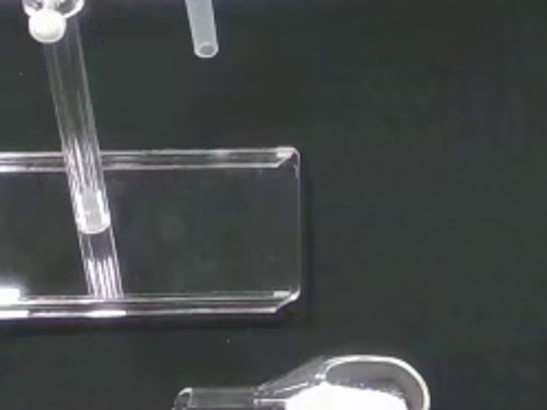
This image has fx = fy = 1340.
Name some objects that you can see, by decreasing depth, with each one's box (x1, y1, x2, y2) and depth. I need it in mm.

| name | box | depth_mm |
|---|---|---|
| clear glass tube | [79, 227, 126, 300] | 633 |
| clear glass tube | [44, 22, 110, 234] | 567 |

